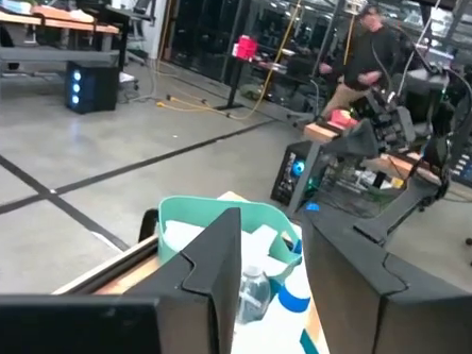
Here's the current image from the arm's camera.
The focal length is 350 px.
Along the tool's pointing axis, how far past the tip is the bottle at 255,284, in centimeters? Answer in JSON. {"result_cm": 26.8}
